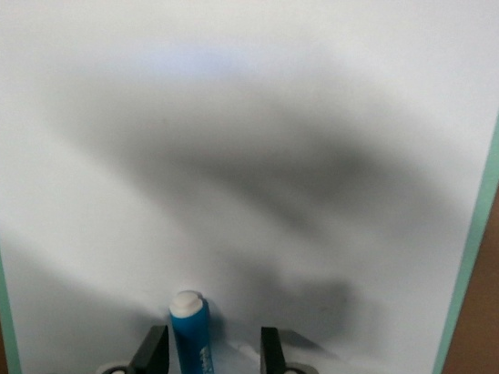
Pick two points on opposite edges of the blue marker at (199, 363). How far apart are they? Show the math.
Actual span ≈ 1.5 cm
Edges: (181, 366), (212, 362)
Apparent span = √((212 − 181)² + (366 − 362)²) = 31 px
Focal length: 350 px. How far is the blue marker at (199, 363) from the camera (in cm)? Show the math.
Distance = focal length × actual span ÷ apparent span = 350 × 1.5 ÷ 31 = 16.9 cm
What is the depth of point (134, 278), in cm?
16.8
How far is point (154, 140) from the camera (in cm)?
14.7
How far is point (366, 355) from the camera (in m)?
0.163
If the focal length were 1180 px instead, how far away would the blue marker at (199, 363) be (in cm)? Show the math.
Distance = focal length × actual span ÷ apparent span = 1180 × 1.5 ÷ 31 = 57.1 cm
